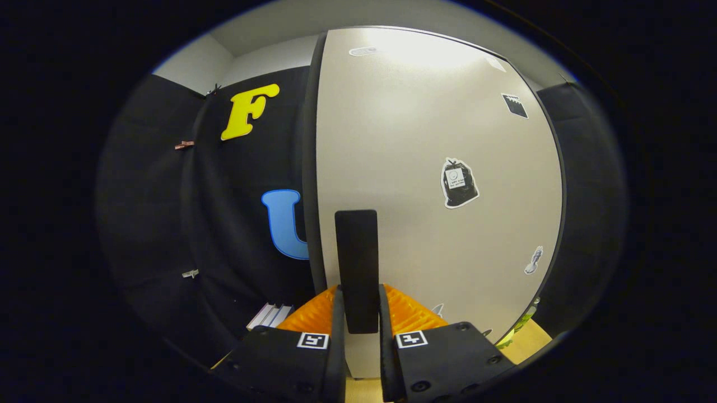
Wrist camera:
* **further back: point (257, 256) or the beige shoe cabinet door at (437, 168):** point (257, 256)
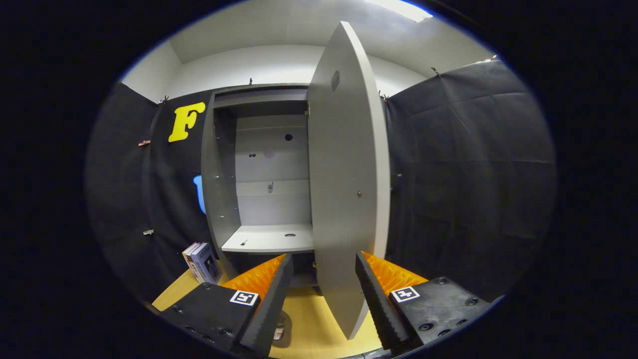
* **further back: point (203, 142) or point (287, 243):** point (287, 243)
